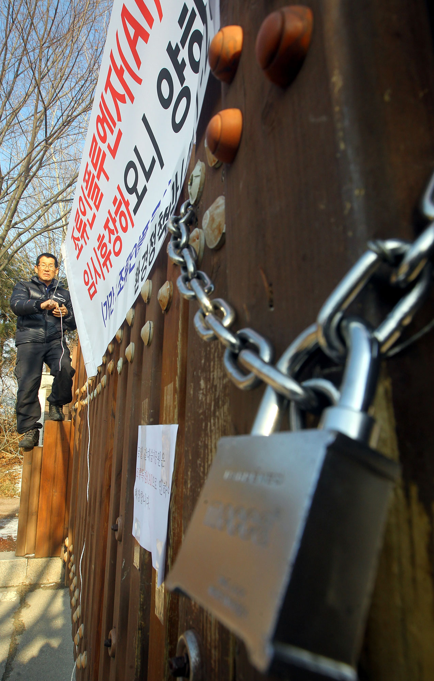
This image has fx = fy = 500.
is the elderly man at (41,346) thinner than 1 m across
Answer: yes
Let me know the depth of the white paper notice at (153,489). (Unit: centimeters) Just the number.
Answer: 127.1
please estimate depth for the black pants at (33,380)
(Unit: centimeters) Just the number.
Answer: 414.0
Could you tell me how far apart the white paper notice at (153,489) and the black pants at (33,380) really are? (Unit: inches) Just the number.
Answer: 124.8
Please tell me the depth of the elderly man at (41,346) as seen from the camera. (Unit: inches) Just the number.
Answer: 168.6
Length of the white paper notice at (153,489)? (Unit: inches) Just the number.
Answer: 15.7
